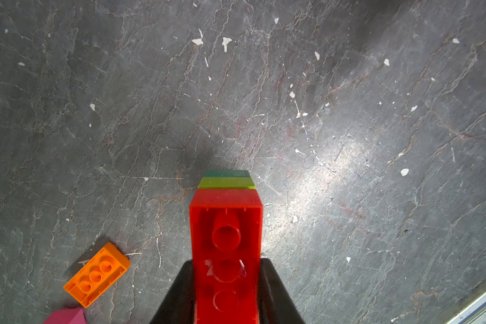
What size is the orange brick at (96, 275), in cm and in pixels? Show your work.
Real span ≈ 6.8 cm
Edges: (74, 298), (120, 252)
Span in pixels = √((120 − 74)² + (298 − 252)²) = 65 px
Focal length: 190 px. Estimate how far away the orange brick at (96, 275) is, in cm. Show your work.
Distance = focal length × real span ÷ span in pixels = 190 × 6.8 ÷ 65 = 19.9 cm
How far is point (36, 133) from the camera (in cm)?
18.1
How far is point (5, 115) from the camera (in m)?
0.178
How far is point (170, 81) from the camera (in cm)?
17.1
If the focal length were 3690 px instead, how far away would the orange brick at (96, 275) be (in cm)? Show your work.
Distance = focal length × real span ÷ span in pixels = 3690 × 6.8 ÷ 65 = 386.0 cm
